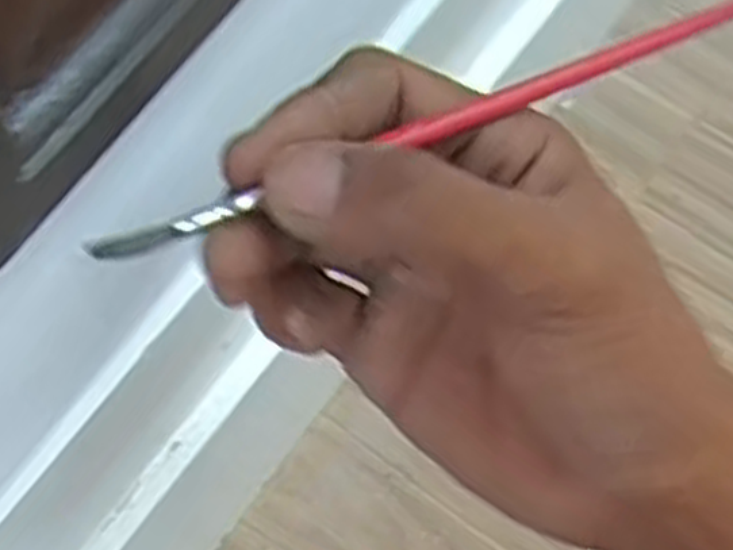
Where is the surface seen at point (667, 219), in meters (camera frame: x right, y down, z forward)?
(0.195, -0.035, 0.704)

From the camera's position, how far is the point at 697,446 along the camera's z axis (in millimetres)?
245

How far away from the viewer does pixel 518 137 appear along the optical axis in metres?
0.258

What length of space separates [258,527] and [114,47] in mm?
419

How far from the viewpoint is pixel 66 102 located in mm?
225

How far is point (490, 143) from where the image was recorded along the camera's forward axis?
25.8cm

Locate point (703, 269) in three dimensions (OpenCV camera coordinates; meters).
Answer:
(0.215, -0.003, 0.690)

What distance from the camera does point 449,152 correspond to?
10.32 inches

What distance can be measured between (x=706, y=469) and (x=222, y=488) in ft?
1.322

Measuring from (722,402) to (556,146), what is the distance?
0.071 meters

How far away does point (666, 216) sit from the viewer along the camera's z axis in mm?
704

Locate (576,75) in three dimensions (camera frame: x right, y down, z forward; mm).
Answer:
(51, -49, 269)

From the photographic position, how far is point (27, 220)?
22.8 cm

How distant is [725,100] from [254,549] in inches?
17.03

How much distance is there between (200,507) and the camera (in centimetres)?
60.2

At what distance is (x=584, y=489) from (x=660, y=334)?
47 millimetres

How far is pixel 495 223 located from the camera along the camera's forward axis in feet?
0.730

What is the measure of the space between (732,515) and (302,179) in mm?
131
